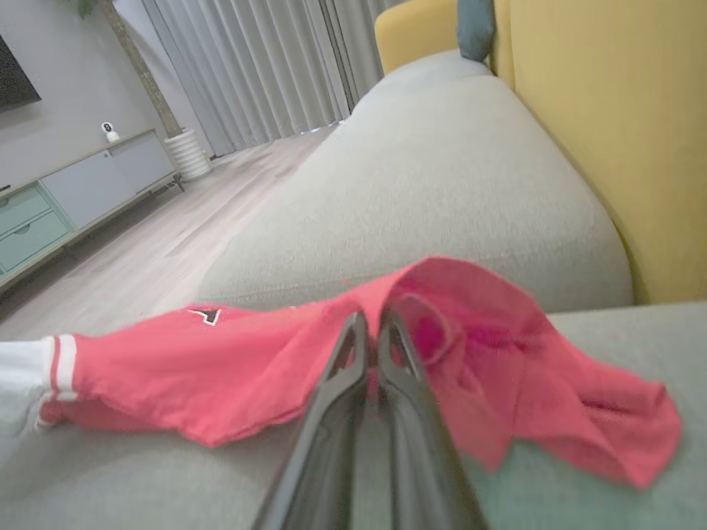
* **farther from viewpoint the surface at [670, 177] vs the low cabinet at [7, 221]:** low cabinet at [7, 221]
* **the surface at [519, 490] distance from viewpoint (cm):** 13.6
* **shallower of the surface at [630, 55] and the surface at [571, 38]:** surface at [630, 55]
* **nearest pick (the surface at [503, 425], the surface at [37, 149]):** surface at [503, 425]
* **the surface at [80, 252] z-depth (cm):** 237.4
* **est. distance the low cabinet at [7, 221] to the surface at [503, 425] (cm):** 247.8
